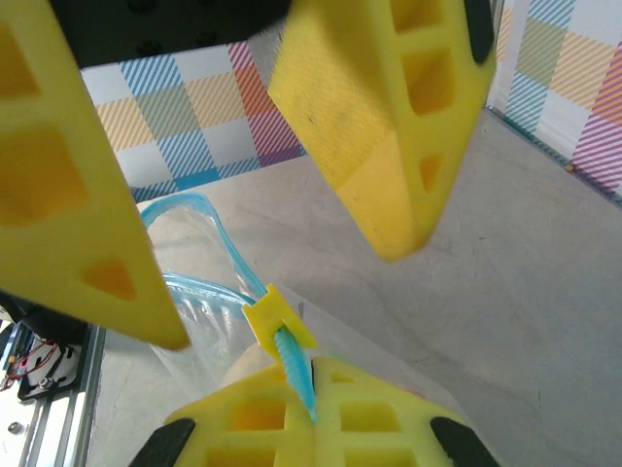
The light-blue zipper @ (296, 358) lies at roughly 8.0 cm from the camera.
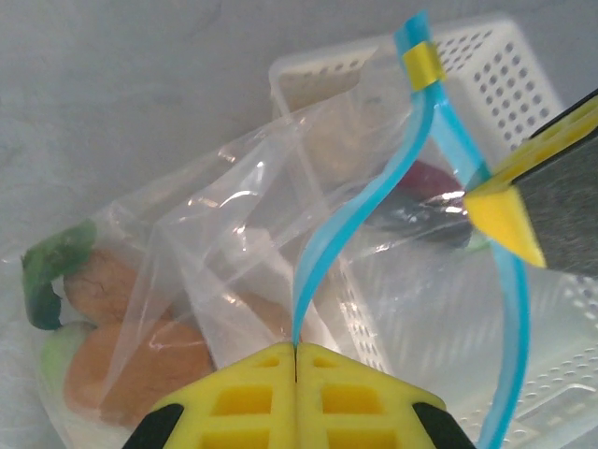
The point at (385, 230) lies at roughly 35.9 cm from the camera.
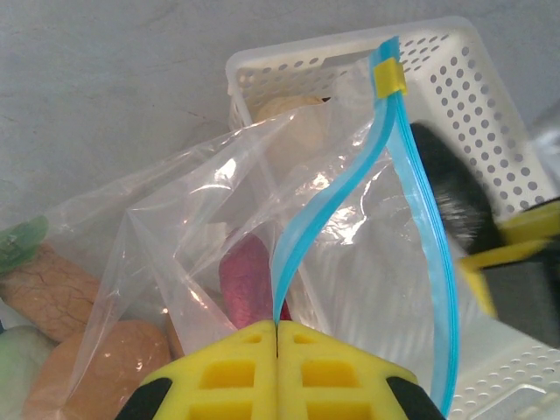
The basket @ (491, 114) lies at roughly 34.5 cm from the camera.
